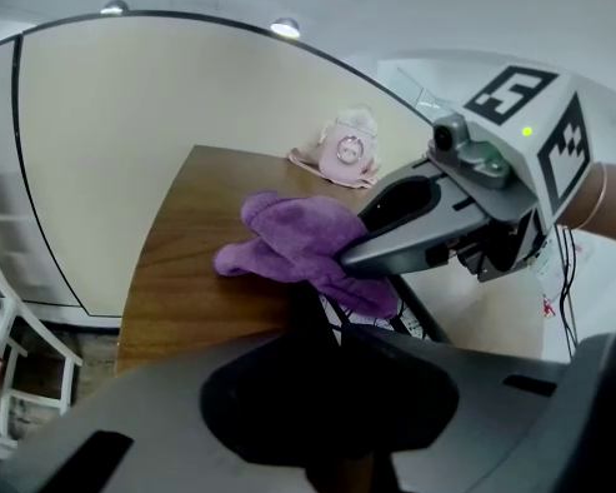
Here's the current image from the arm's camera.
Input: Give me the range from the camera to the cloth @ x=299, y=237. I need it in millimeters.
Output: 119 millimeters
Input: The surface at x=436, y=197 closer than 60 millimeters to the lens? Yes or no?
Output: no
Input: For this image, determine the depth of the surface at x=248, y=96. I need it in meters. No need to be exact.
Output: 0.31 meters
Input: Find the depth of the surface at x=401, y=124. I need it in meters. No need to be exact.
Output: 0.47 meters
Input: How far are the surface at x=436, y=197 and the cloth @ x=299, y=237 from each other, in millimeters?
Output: 96 millimeters
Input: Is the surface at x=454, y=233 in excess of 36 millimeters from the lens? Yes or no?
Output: yes
